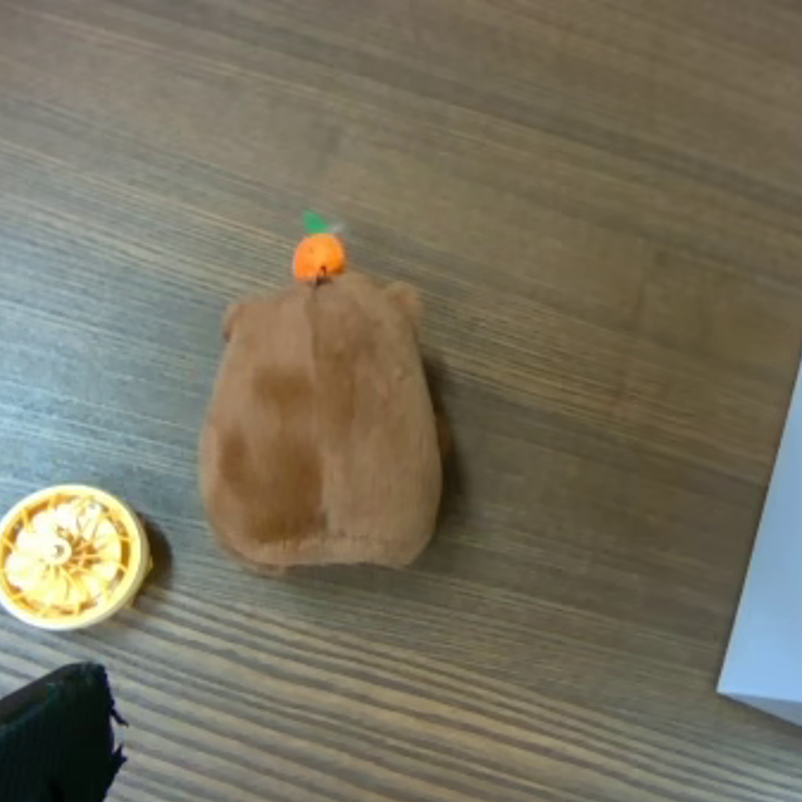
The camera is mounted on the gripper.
<question>In a mirror-image copy of this photo, is the brown plush toy at (320, 436) to the right or left of the small yellow disc at (70, 560)?</question>
<answer>Left.</answer>
<question>If I widen the canvas only on the side opposite where the brown plush toy at (320, 436) lies relative to the gripper, do I extend the right or left edge?</question>
<answer>Right.</answer>
